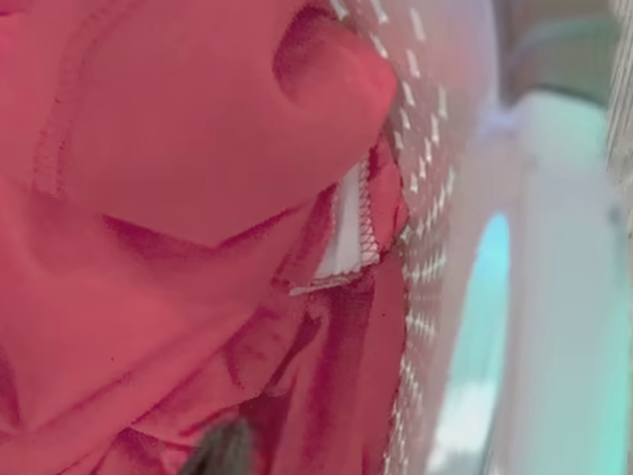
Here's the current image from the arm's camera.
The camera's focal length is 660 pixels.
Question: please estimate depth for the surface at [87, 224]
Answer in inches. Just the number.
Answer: 5.8

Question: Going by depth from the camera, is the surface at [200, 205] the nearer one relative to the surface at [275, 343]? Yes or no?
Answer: Yes

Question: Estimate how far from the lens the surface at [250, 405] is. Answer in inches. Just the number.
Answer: 7.1

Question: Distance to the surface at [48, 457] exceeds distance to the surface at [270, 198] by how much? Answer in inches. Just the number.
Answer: 1.1

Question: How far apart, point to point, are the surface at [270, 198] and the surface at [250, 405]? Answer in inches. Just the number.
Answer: 2.7

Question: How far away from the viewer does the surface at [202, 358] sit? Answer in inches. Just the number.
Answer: 6.3

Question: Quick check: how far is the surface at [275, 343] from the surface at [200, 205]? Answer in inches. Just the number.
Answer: 2.1

